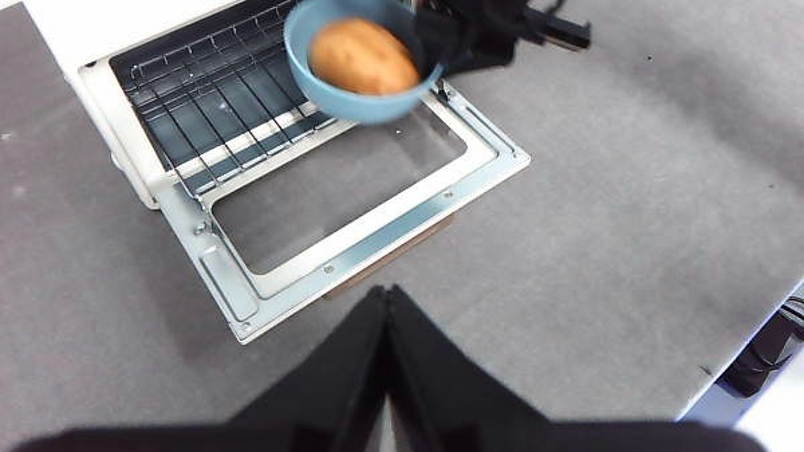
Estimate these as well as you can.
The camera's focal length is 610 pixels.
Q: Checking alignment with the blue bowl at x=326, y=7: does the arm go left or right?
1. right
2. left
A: 2
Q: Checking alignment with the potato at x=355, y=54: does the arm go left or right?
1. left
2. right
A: 1
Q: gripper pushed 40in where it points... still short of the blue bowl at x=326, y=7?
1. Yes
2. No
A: 2
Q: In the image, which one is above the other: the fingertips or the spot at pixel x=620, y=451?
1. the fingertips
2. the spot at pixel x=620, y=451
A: 1
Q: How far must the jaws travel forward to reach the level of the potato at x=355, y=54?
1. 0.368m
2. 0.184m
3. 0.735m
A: 1
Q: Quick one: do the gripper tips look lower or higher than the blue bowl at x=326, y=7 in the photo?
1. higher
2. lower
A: 2
